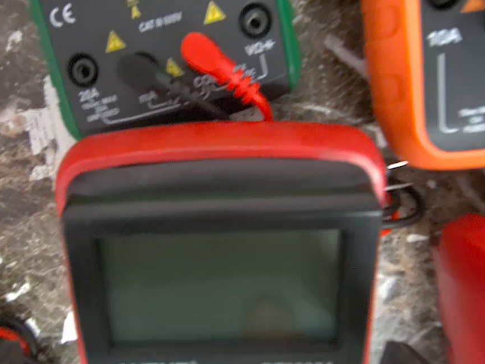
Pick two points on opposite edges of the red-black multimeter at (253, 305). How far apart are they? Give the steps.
Real size ~ 7.6 cm
Edge pixels: (75, 305), (371, 305)
Size in pixels = 371 - 75 = 296 px
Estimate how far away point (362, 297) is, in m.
0.10
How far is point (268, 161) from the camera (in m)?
0.09
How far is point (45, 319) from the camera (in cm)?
15.8
